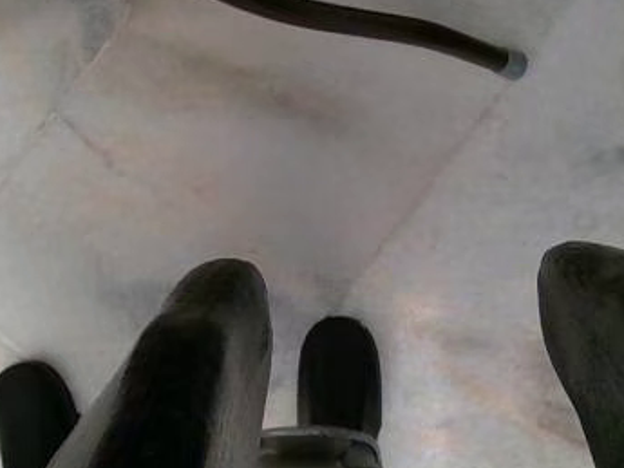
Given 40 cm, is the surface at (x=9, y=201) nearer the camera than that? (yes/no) no
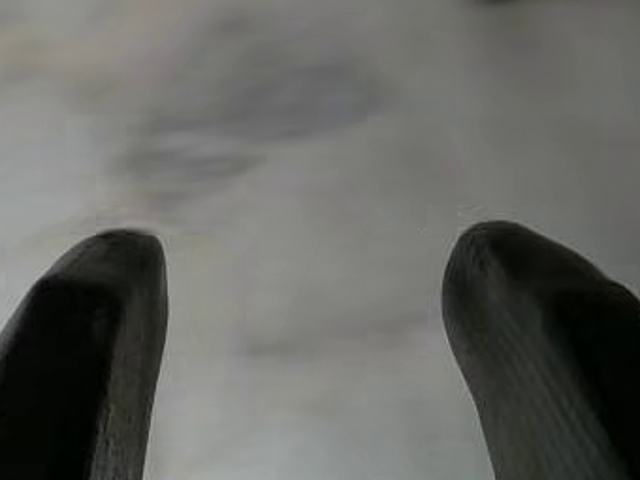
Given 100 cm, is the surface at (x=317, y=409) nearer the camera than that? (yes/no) yes
